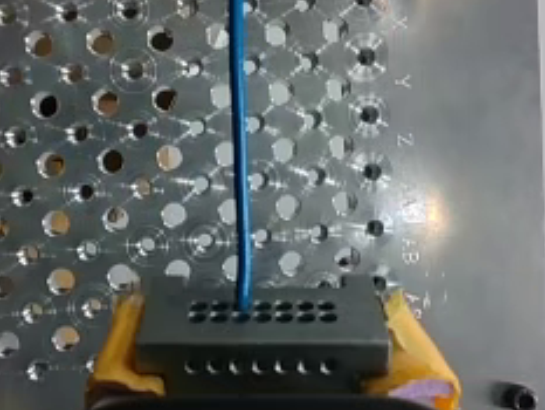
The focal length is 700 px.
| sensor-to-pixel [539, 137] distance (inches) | 10 |
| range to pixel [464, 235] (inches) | 10 |
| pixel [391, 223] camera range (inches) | 10 |
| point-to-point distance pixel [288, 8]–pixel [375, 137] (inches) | 2 |
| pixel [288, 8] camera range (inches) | 10 |
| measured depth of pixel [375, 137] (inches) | 10 |
